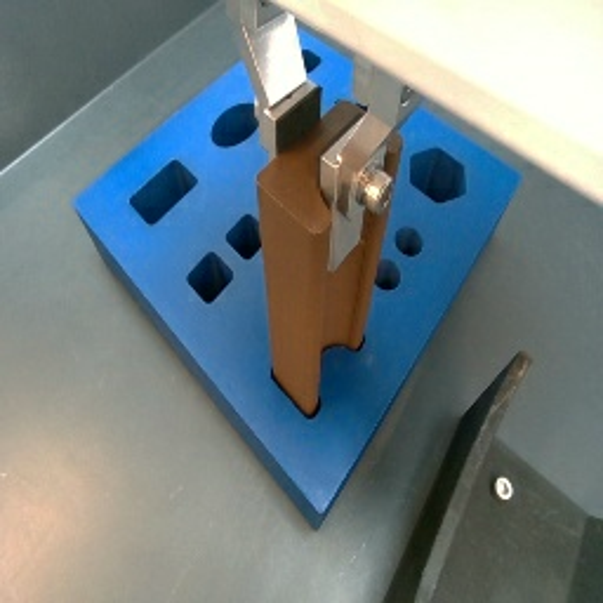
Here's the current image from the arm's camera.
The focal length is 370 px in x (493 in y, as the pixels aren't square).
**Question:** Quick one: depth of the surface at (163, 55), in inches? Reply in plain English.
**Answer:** From where the picture was taken, the surface at (163, 55) is about 15.9 in away.

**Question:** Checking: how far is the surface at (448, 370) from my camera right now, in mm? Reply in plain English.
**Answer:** The camera is separated from the surface at (448, 370) by 251 mm.

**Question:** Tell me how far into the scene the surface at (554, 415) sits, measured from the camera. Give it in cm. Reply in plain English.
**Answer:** Seen from the camera, the surface at (554, 415) lies at a depth of 23.8 cm.

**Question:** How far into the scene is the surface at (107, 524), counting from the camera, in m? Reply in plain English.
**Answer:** From the lens, the surface at (107, 524) is about 0.212 m away.

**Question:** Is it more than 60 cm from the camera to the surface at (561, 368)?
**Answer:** no

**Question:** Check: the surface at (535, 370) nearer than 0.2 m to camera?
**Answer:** no

